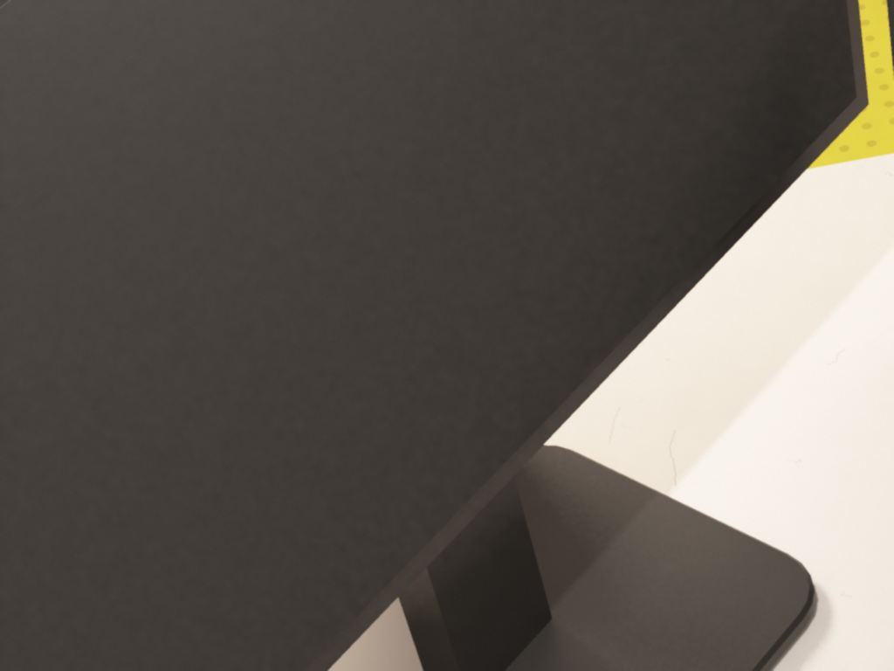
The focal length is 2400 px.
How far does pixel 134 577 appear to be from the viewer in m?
0.79

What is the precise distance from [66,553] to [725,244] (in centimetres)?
35.9

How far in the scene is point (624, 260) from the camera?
95.1 centimetres

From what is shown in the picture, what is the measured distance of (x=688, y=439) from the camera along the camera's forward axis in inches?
43.24

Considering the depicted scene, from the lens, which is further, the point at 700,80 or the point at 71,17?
the point at 700,80

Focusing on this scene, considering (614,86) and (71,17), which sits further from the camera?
(614,86)

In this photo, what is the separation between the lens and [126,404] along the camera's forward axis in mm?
757

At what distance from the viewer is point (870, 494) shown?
41.49 inches

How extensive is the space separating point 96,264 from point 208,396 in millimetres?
79

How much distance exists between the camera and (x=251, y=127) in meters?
0.76

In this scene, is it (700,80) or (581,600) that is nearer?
(700,80)

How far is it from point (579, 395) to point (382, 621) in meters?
0.15

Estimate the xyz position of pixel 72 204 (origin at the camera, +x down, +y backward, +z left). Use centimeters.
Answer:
(-3.9, -70.8, 11.1)

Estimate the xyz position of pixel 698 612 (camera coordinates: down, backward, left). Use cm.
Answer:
(11.7, -101.4, -10.6)

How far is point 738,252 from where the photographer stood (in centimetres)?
117.9

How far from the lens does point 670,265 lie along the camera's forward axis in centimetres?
97.9

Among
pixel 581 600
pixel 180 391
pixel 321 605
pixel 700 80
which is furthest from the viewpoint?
pixel 581 600

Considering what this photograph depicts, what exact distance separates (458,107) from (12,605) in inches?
9.09

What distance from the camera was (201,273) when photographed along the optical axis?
0.76m

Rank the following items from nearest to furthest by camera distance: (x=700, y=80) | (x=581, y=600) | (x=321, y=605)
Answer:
1. (x=321, y=605)
2. (x=700, y=80)
3. (x=581, y=600)

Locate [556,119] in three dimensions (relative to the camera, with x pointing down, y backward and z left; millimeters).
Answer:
(-79, -881, -40)

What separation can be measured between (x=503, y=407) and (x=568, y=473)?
0.557ft

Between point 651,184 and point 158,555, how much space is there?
0.878 ft
